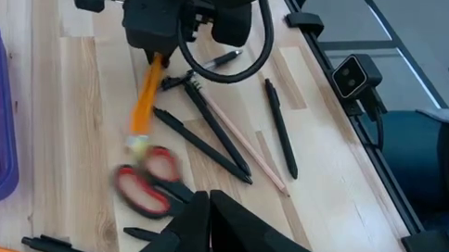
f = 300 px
Query: How far ahead of the fingertips, in the direction they point, is the orange pencil near (144, 101)? Report lengths in centimeters.
Result: approx. 25.4 cm
Query: Looking at the gripper, is the orange pencil near (144, 101) off to its left or its right?
Result: left
